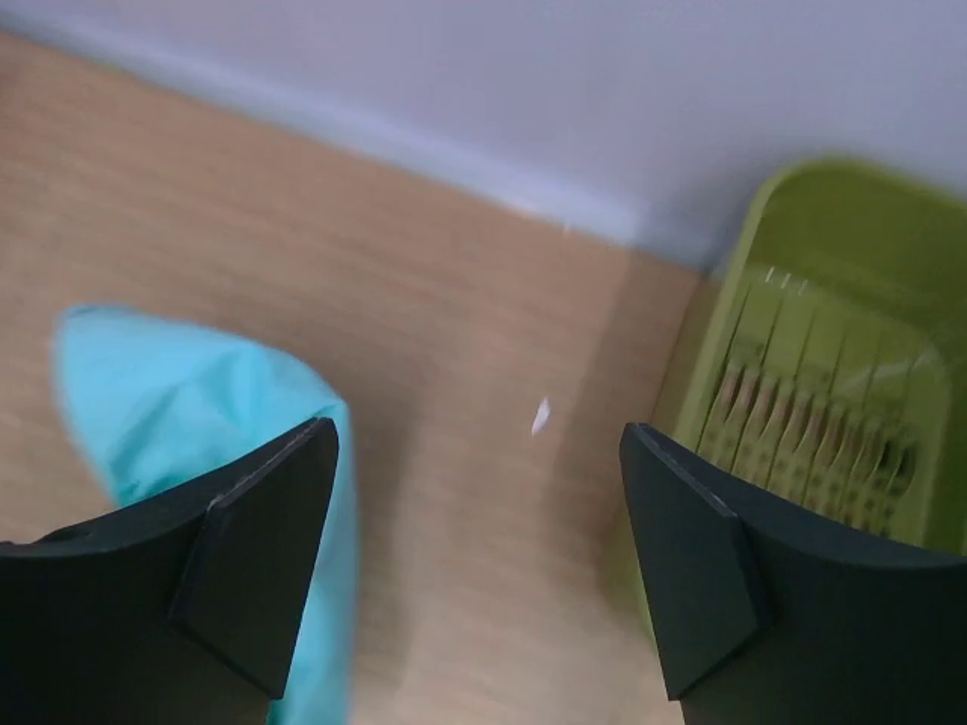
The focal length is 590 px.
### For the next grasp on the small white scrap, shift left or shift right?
right

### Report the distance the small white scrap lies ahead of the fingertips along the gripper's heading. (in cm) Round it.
21 centimeters

